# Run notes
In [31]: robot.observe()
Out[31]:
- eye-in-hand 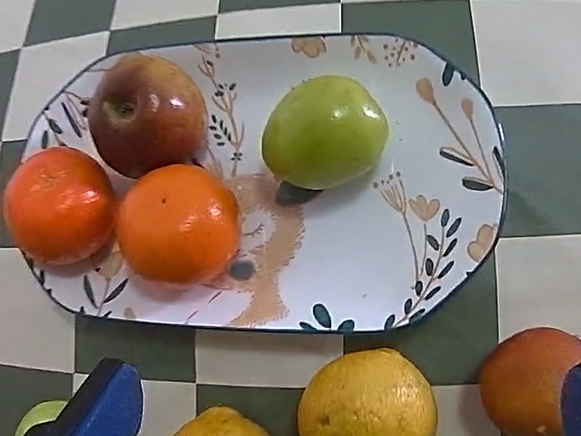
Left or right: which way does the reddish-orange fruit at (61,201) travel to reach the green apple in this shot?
right
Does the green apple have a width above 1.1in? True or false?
True.
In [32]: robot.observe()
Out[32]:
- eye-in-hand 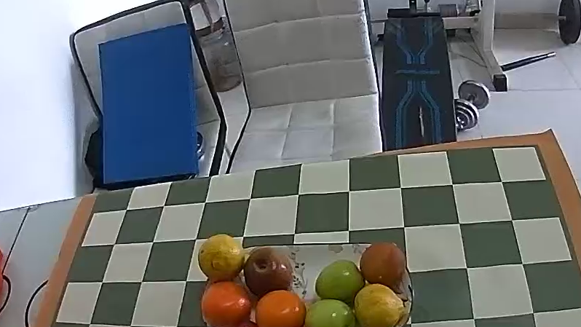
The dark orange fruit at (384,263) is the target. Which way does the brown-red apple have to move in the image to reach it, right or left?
right
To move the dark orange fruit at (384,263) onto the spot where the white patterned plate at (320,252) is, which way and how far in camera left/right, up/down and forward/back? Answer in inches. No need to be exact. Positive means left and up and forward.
(3, 0, 3)
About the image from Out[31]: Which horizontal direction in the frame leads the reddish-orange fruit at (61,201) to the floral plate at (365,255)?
right
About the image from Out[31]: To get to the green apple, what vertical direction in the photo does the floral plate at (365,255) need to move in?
up
